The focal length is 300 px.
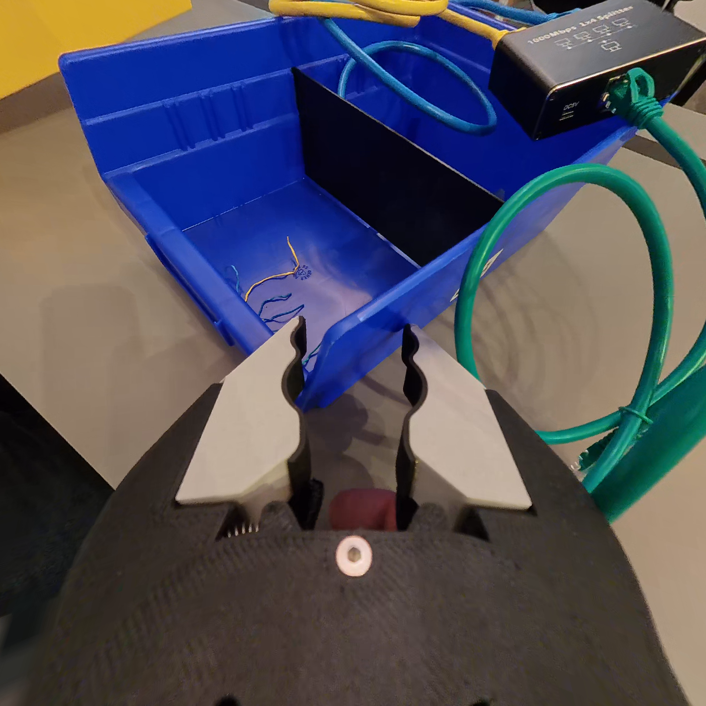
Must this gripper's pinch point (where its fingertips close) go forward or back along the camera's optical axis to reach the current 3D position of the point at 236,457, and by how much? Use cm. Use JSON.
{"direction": "back", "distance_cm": 8.3}

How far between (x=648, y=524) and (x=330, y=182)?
0.311 metres

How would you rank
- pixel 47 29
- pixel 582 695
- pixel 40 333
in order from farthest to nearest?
pixel 47 29, pixel 40 333, pixel 582 695

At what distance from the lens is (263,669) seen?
0.038m

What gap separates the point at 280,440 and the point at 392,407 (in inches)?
4.53

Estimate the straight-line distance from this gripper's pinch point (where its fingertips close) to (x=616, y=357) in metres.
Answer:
0.196

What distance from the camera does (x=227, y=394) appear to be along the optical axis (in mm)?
89

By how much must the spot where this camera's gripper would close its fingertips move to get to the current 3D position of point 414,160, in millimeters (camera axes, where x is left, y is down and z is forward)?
(-37, -103, 29)

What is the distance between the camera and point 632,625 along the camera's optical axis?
0.046 m

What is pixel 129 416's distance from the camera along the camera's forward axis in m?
0.167

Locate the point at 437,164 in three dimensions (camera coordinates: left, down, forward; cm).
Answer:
(-4.9, -10.8, 17.1)

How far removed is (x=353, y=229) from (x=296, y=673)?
0.256 metres

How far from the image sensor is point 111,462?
0.509 ft

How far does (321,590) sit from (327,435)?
0.125 meters

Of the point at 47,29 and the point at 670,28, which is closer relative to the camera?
the point at 670,28

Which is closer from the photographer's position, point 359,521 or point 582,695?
point 582,695

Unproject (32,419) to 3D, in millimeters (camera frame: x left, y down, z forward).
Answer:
(216, 45, 199)

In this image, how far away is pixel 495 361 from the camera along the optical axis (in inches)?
7.94

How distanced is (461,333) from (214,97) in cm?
22.5

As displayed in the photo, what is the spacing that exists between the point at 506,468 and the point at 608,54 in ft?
0.669

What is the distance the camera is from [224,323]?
0.478 feet

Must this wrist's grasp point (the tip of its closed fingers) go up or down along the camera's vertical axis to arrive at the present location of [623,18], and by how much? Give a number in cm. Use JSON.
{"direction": "up", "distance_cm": 15.3}

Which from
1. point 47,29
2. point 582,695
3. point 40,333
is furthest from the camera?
point 47,29

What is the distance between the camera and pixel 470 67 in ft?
0.766

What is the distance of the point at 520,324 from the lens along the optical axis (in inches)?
8.60

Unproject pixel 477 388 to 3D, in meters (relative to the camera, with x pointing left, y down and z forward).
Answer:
(-0.039, 0.011, 0.092)

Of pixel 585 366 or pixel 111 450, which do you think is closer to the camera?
pixel 111 450
